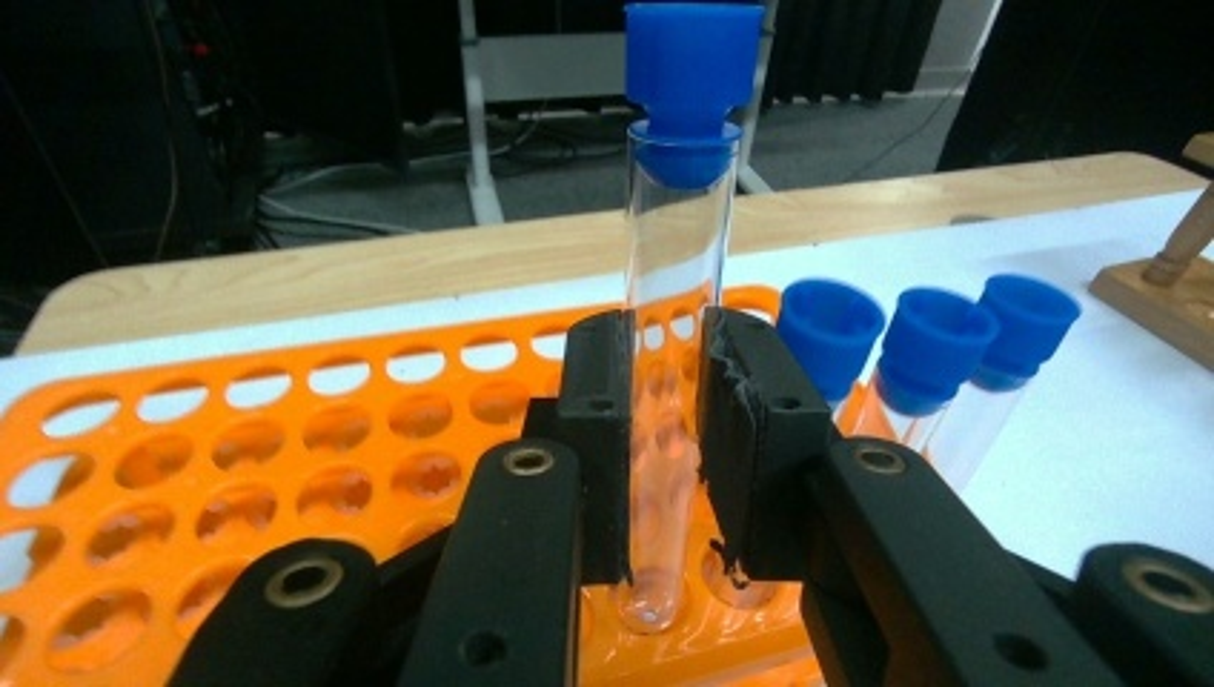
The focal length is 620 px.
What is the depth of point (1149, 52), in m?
1.02
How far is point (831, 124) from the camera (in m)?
2.14
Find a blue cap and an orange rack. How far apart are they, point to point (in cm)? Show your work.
Blue cap: at (831, 322), depth ≈ 9.6 cm
Orange rack: at (216, 459), depth ≈ 16.4 cm
Difference across the image ≈ 14.3 cm
Depth difference = 16.4 − 9.6 = 6.8 cm
Straight-line distance = √(difference across the image² + depth difference²) = √(14.3² + 6.8²) = 15.8 cm
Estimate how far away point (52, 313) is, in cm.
30.7
